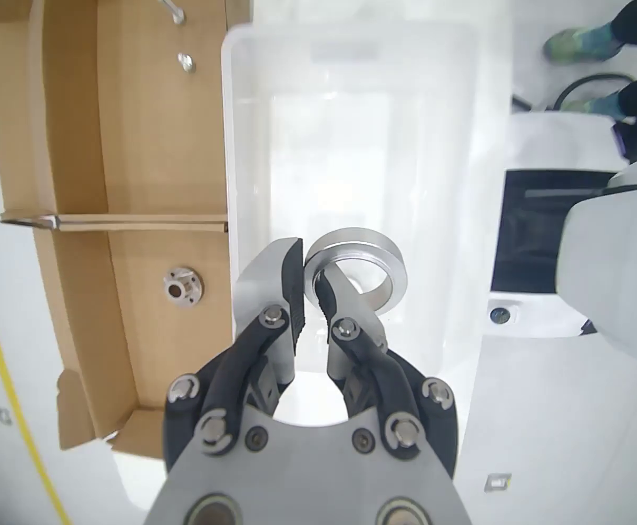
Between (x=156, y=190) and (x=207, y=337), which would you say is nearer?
(x=156, y=190)

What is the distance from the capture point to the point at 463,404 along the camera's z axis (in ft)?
1.108

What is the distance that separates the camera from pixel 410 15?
0.845 feet

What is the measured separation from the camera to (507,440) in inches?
41.27

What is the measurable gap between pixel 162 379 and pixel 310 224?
13.03 inches

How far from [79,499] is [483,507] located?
247.7 cm

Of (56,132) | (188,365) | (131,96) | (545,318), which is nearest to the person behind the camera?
(56,132)

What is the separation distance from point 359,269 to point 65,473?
2424 millimetres

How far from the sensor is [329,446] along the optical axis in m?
0.058

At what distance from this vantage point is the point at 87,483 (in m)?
1.386

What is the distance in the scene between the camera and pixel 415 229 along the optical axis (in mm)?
301

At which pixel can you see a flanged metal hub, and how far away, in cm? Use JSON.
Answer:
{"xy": [182, 287], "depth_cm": 31.4}

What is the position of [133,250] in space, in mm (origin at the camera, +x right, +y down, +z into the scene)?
(-254, -17, 330)

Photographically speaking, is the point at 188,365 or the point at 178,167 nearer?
the point at 178,167

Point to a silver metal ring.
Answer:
[352, 266]

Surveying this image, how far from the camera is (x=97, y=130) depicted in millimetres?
297

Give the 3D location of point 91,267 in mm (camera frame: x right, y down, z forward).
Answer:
(-301, 6, 313)

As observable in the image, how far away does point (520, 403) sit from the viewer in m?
1.013

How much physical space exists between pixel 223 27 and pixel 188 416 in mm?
373
